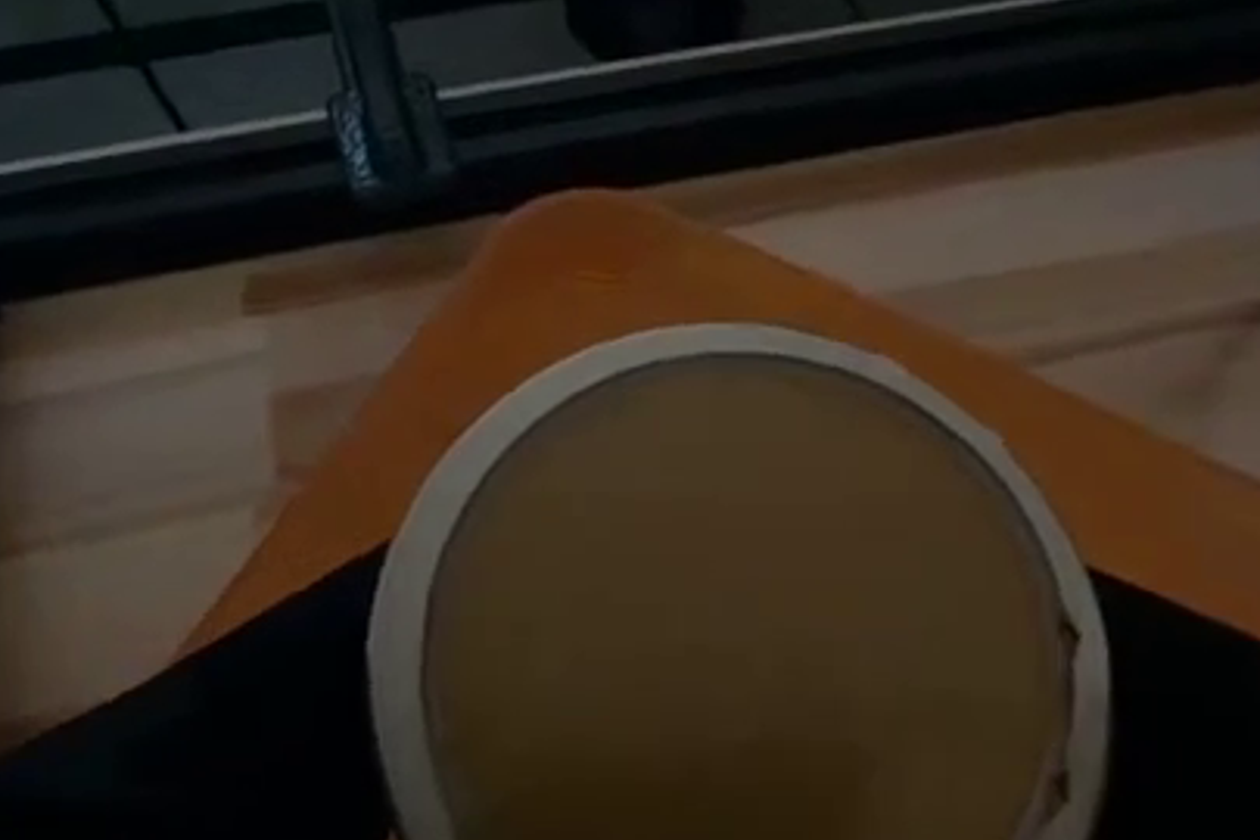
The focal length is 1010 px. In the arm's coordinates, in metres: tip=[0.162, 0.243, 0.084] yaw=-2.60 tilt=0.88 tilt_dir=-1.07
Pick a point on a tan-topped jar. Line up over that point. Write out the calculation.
Tan-topped jar: pixel (738, 636)
Where the gripper would land: (709, 589)
Error right in the image ≈ -0.002 m
Error up in the image ≈ -0.014 m
Image right, in the arm's axes = (cos(yaw), sin(yaw)) = (cos(-2.60), sin(-2.60)) = (-0.857, -0.516)
Image up, in the arm's axes = (-sin(yaw), cos(yaw)) = (0.516, -0.857)
Move = error right × image right + error up × image up = -0.002 × (-0.857, -0.516) + (-0.014) × (0.516, -0.857) = (-0.006, 0.013) m
Goal = tip + move = (0.162, 0.243) + (-0.006, 0.013) = (0.156, 0.256) m
Length of the move = √((-0.006)² + 0.013²) = 0.014 m
Already lined up (within 0.02 m)? 0.014 < 0.02, so yes
